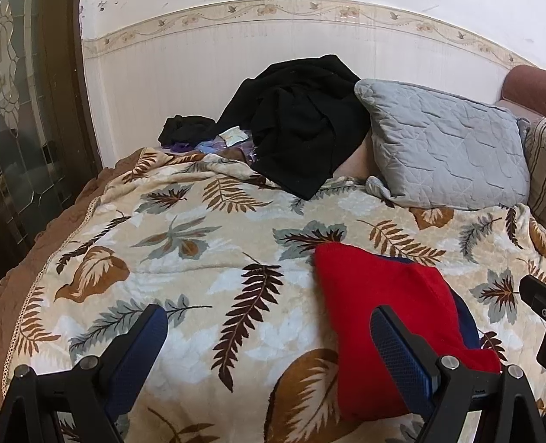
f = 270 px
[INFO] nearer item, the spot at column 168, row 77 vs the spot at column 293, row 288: The spot at column 293, row 288.
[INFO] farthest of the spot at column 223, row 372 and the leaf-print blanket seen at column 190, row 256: The leaf-print blanket seen at column 190, row 256.
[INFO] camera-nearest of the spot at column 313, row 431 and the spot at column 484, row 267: The spot at column 313, row 431.
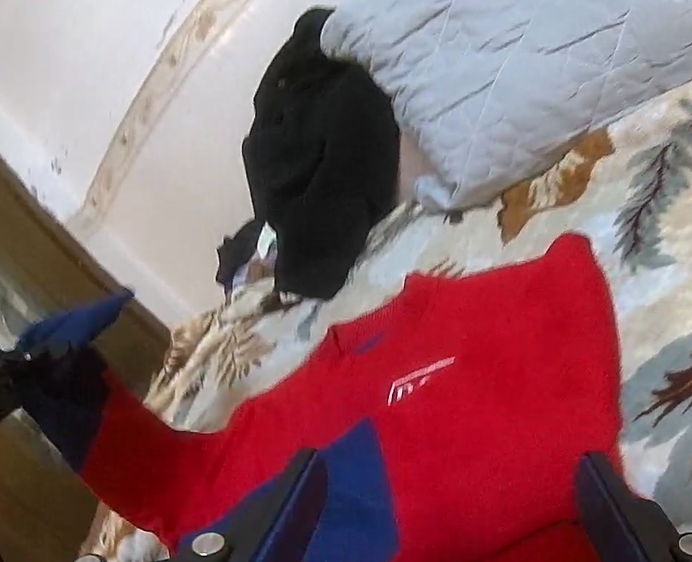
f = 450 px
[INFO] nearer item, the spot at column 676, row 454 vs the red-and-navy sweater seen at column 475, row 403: The spot at column 676, row 454.
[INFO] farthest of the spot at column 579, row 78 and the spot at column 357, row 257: The spot at column 357, row 257.
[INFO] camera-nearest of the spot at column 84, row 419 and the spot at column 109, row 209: The spot at column 84, row 419.
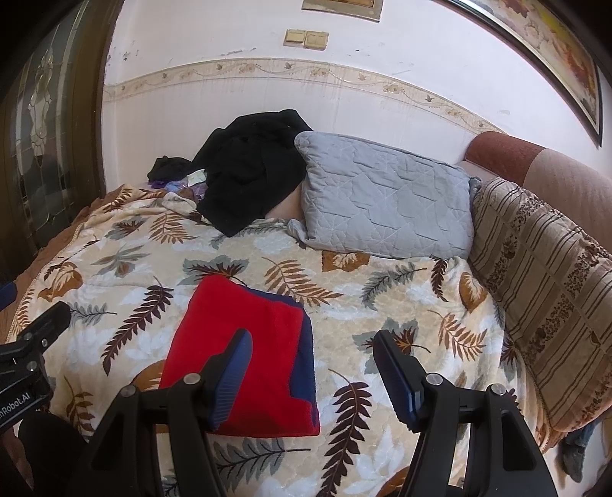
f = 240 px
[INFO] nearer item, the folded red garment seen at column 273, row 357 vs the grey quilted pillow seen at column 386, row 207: The folded red garment.
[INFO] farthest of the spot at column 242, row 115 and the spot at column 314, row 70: The spot at column 242, row 115.
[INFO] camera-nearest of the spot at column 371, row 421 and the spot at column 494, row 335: The spot at column 371, row 421.
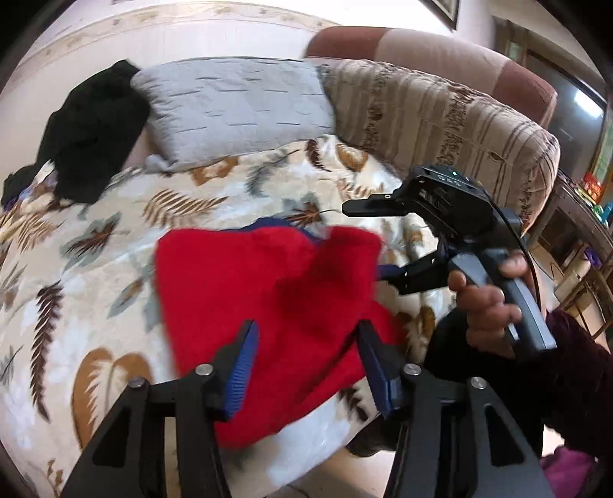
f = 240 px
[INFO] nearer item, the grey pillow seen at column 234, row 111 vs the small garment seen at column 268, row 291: The small garment.
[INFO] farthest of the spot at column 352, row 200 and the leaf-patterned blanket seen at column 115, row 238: The leaf-patterned blanket seen at column 115, row 238.
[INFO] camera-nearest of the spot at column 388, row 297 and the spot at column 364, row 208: The spot at column 364, row 208.
